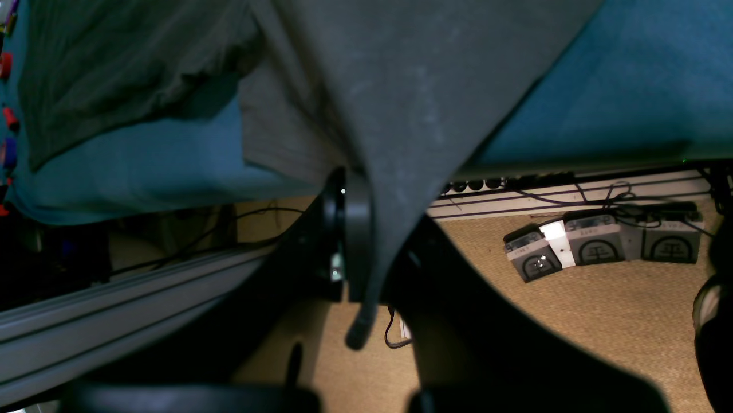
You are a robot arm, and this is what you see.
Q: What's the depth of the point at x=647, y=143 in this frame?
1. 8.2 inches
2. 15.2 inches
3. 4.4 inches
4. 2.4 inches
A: 3
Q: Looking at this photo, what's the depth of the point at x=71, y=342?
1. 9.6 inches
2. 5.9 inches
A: 1
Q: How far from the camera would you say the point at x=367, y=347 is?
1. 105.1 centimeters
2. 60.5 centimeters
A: 1
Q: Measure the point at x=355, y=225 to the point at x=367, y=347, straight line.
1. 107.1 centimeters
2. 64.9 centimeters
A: 1
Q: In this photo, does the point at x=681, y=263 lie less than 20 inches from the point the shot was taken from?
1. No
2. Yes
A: 1
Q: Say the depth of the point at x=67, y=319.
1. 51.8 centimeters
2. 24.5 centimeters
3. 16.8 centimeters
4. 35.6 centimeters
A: 2
